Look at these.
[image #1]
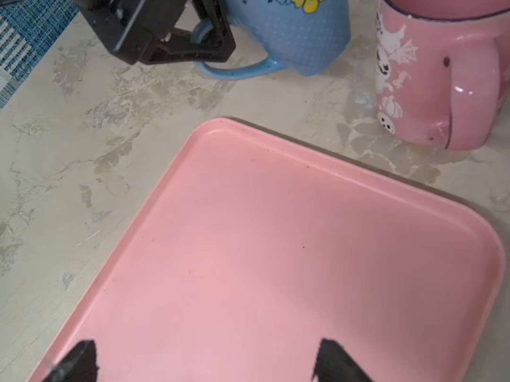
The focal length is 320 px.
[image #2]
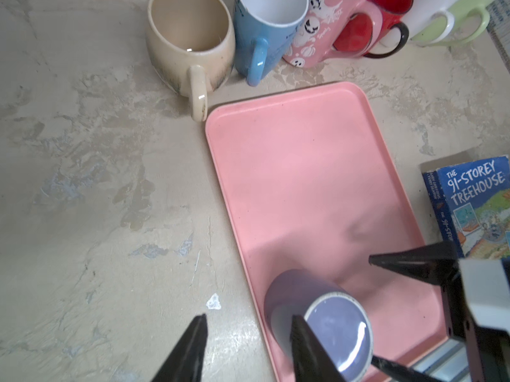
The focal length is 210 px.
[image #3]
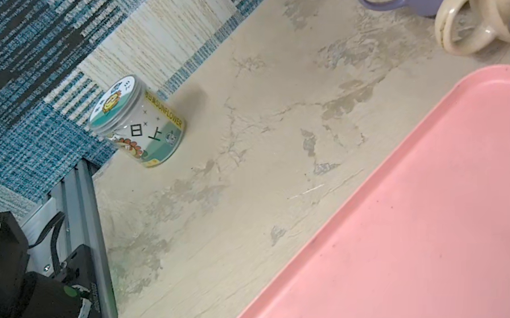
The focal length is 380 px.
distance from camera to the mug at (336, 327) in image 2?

About 0.199 meters.

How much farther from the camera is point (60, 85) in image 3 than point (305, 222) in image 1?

0.385 meters.

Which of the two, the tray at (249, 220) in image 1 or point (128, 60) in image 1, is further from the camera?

The tray at (249, 220) in image 1.

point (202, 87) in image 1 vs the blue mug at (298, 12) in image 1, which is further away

Point (202, 87) in image 1.

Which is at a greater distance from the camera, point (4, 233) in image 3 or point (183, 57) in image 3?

Point (183, 57) in image 3.

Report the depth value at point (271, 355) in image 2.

About 0.252 meters.

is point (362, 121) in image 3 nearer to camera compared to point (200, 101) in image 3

Yep.

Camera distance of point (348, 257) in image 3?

About 0.282 meters.

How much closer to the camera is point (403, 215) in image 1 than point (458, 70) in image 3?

0.056 meters.

